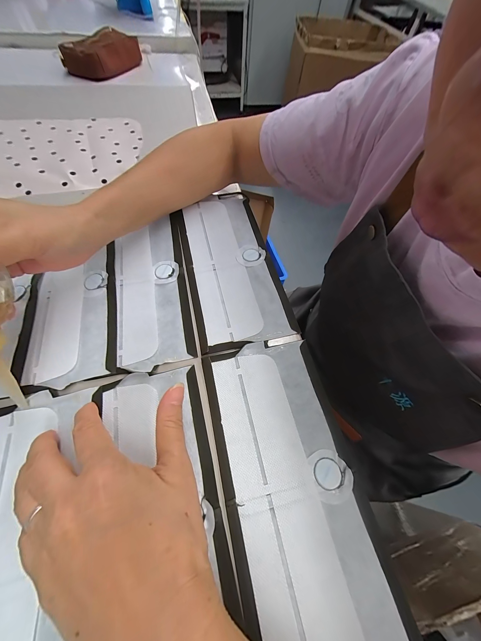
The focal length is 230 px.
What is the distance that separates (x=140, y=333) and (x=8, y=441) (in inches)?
5.31

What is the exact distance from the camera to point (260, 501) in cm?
17.9

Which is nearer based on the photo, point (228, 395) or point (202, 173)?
point (228, 395)

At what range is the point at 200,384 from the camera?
223mm

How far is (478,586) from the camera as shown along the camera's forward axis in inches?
8.77

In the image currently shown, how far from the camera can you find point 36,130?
44.6 centimetres

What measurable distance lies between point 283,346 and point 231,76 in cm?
267.3

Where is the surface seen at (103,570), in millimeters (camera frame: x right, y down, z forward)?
(-66, 121, 111)

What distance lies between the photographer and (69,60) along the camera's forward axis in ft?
1.836

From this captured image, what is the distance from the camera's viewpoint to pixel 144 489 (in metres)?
0.136

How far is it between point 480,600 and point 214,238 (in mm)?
458

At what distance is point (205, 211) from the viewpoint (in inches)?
13.04

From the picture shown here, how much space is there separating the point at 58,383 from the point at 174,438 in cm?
13.7

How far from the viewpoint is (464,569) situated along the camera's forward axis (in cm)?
24.9

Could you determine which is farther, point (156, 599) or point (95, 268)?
point (95, 268)

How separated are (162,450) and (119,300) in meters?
0.176

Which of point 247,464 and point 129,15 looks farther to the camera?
point 129,15

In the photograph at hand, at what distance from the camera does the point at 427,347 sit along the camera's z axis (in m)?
0.185

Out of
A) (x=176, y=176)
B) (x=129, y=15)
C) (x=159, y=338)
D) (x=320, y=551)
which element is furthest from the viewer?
(x=129, y=15)

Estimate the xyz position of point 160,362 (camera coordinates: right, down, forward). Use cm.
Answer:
(-8.1, 4.2, 23.0)

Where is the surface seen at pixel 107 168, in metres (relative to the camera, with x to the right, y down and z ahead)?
(-0.235, -0.267, 0.404)

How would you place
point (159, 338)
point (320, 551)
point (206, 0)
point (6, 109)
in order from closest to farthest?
point (320, 551) → point (159, 338) → point (6, 109) → point (206, 0)
